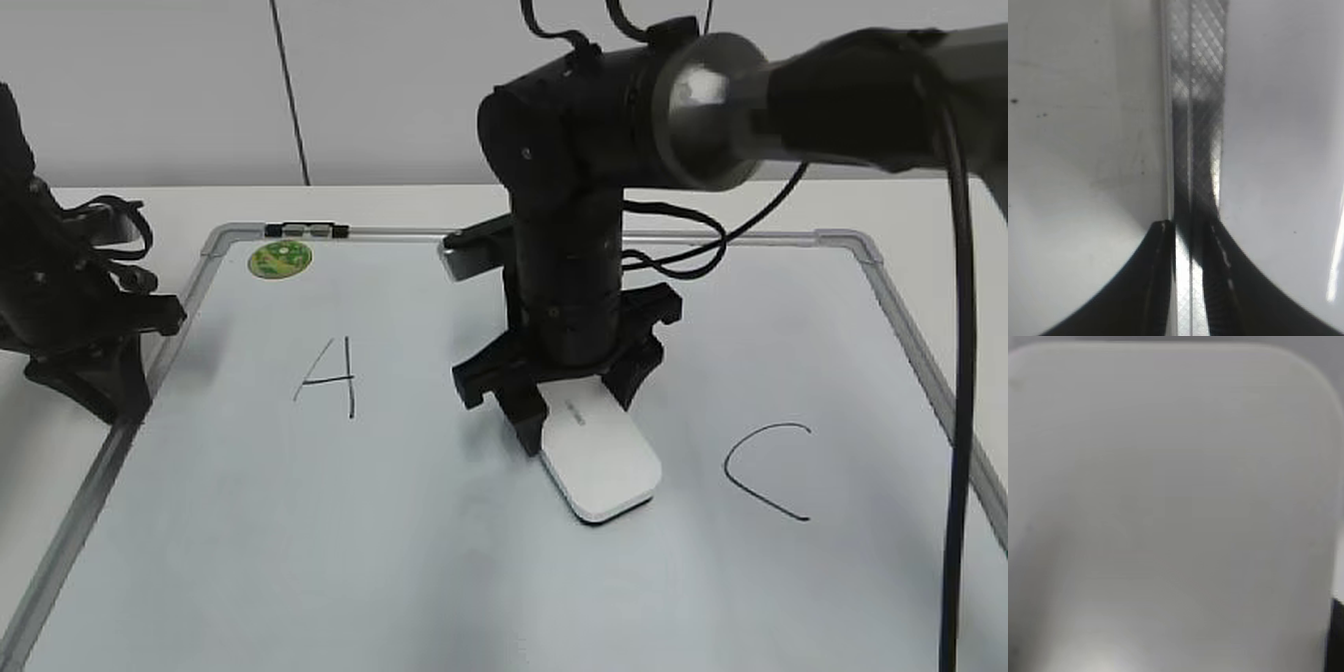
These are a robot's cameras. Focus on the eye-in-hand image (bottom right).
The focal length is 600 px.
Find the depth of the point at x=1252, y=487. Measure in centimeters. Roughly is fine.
10 cm
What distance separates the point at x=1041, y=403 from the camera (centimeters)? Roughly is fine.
9 cm
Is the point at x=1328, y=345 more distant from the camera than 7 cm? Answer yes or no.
yes
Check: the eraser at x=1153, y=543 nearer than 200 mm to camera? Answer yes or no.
yes
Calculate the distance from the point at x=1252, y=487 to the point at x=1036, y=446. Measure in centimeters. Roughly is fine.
3 cm
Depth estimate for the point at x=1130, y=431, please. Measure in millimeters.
93 mm
